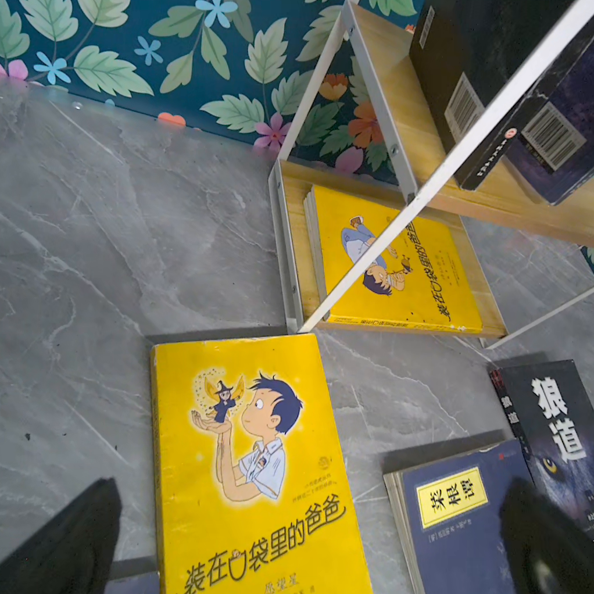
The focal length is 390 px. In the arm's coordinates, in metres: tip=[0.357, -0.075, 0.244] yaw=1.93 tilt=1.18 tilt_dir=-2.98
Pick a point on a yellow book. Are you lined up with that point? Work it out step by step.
Yellow book: pixel (260, 544)
Spot straight below the gripper: (158, 574)
Error right in the image ≈ 0.066 m
Error up in the image ≈ 0.018 m
Image right, in the arm's axes = (cos(yaw), sin(yaw)) = (cos(1.93), sin(1.93)) = (-0.352, 0.936)
Image up, in the arm's axes = (-sin(yaw), cos(yaw)) = (-0.936, -0.352)
Move = error right · image right + error up · image up = 0.066 · (-0.352, 0.936) + 0.018 · (-0.936, -0.352) = (-0.040, 0.055) m
Goal = tip + move = (0.357, -0.075) + (-0.040, 0.055) = (0.317, -0.020) m
Length of the move = √((-0.040)² + 0.055²) = 0.068 m
Lined up (within 0.02 m)? 0.068 ≥ 0.02, so no
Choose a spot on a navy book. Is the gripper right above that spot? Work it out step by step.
Navy book: pixel (449, 494)
Spot straight below the gripper: (158, 574)
Error right in the image ≈ 0.245 m
Error up in the image ≈ 0.061 m
Image right, in the arm's axes = (cos(yaw), sin(yaw)) = (cos(1.93), sin(1.93)) = (-0.352, 0.936)
Image up, in the arm's axes = (-sin(yaw), cos(yaw)) = (-0.936, -0.352)
Move = error right · image right + error up · image up = 0.245 · (-0.352, 0.936) + 0.061 · (-0.936, -0.352) = (-0.143, 0.208) m
Goal = tip + move = (0.357, -0.075) + (-0.143, 0.208) = (0.214, 0.133) m
Length of the move = √((-0.143)² + 0.208²) = 0.252 m
Lined up (within 0.02 m)? 0.252 ≥ 0.02, so no
